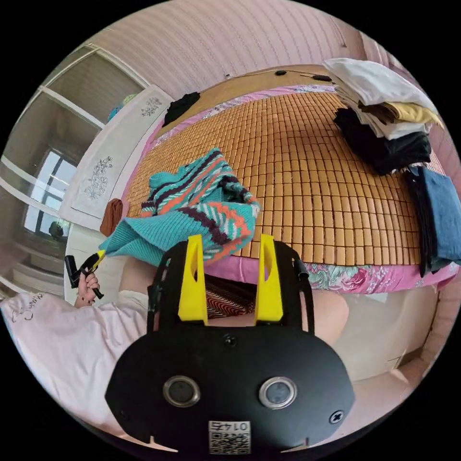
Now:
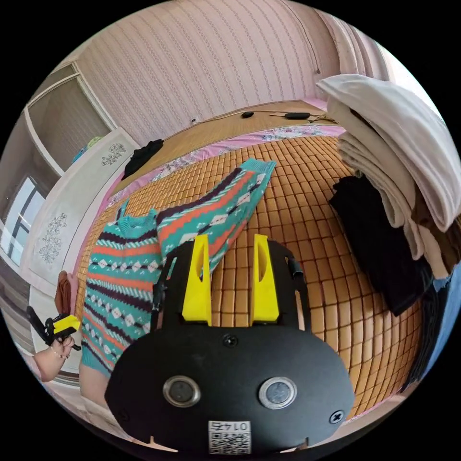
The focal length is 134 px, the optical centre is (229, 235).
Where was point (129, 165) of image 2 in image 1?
[169, 114]
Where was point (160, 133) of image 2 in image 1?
[195, 87]
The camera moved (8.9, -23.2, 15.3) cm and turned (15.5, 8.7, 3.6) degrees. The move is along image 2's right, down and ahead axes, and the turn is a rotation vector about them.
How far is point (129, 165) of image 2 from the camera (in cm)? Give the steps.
Match in image 1: (169, 114)
Lens distortion: too large to triangulate
Depth by eye ≈ 97.7 cm
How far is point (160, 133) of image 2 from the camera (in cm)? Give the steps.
Match in image 1: (195, 87)
Lens distortion: too large to triangulate
Depth by eye ≈ 111.5 cm
